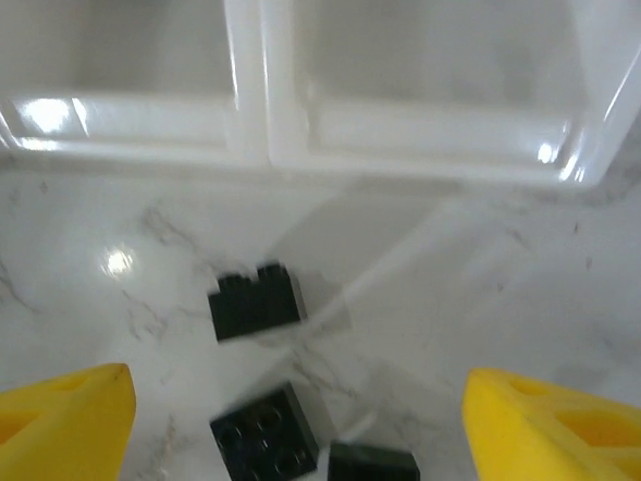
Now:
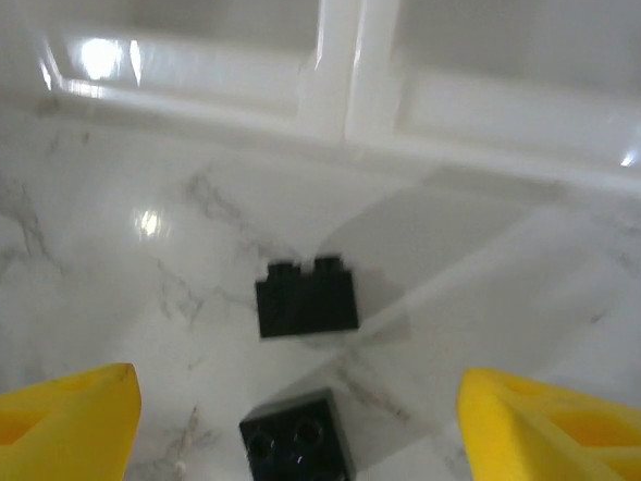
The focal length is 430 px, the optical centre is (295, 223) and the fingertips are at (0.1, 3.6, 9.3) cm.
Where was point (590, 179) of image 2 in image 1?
[484, 174]
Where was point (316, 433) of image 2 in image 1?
[276, 417]
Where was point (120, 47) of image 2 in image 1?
[65, 104]
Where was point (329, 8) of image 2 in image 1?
[237, 60]
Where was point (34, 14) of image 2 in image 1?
out of view
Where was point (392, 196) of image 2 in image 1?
[320, 207]
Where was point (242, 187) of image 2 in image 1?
[190, 215]
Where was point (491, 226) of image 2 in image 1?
[407, 222]
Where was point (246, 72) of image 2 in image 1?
[178, 116]
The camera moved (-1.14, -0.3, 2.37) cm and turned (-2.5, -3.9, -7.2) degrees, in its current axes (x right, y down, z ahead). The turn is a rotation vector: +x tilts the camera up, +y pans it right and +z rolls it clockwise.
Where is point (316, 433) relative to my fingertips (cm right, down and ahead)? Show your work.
Same point in image 1: (276, 417)
Lens distortion: small
Corrected for the turn = (276, 417) rotated by (2.5, 3.9, 7.2) degrees = (283, 392)
Disparity in y = 392 - 433 = -41 px
Pixels from centre = 392 - 223 = 169 px
Depth = (focal length * move down - pixels from centre * move ahead) / disparity = (430 * (-0.3) - 169 * 2.37) / (-41) = (-129 - 400.53) / (-41) = -529.53 / (-41) = 12.9 cm
Right of the camera = (x - centre x) * depth / focal length = (316 - 295) * 12.9 / 430 = 0.6 cm
Down from the camera = (y - centre y) * depth / focal length = (433 - 223) * 12.9 / 430 = 6.3 cm
Offset = (right, down, depth) - fingertips = (0.6, 6.3, 12.9) - (0.1, 3.6, 9.3) = (0.5, 2.7, 3.6) cm
If I closed now, would that point be between the fingertips? no
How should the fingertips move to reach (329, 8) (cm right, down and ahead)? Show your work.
Same point in image 1: (237, 60)
Lens distortion: small
Corrected for the turn = (237, 60) rotated by (2.5, 3.9, 7.2) degrees = (288, 35)
Disparity in x = 288 - 329 = -41 px
Pixels from centre = 288 - 295 = -7 px
Depth = (focal length * move right - pixels from centre * move ahead) / disparity = (430 * (-1.14) - (-7) * 2.37) / (-41) = (-490.2 - (-16.59)) / (-41) = -473.61 / (-41) = 11.6 cm
Right of the camera = (x - centre x) * depth / focal length = (329 - 295) * 11.6 / 430 = 0.9 cm
Down from the camera = (y - centre y) * depth / focal length = (8 - 223) * 11.6 / 430 = -5.8 cm
Offset = (right, down, depth) - fingertips = (0.9, -5.8, 11.6) - (0.1, 3.6, 9.3) = (0.8, -9.4, 2.3) cm
If I closed now, would that point be between the fingertips? no
